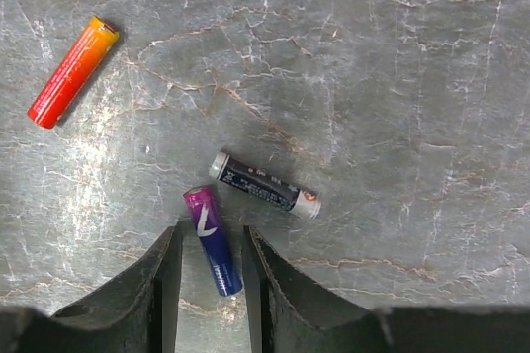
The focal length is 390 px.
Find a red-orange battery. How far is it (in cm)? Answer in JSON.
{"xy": [97, 37], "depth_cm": 12.9}
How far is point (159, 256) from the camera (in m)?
0.111
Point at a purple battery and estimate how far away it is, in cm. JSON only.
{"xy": [199, 198], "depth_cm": 14.3}
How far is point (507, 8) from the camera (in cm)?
12.9
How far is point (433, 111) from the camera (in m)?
0.138
